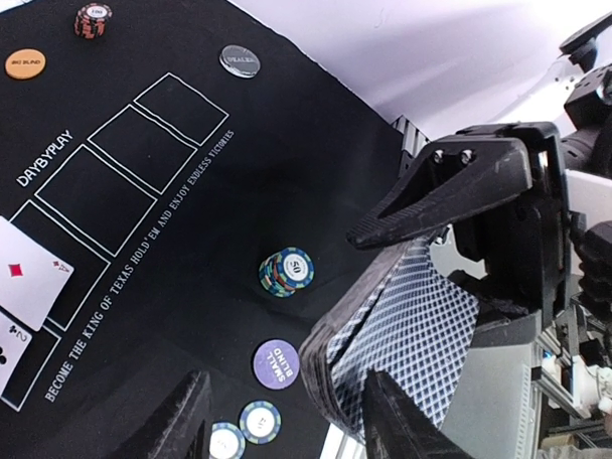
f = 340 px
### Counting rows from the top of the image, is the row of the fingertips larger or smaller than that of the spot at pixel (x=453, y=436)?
smaller

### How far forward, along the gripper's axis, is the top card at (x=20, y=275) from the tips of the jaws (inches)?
4.2

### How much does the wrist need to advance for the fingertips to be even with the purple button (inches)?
5.8

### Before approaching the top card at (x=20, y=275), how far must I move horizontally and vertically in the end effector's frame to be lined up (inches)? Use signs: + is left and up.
+8.3, -1.9

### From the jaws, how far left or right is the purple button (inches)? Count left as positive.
+0.5

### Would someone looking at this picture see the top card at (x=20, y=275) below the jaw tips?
no

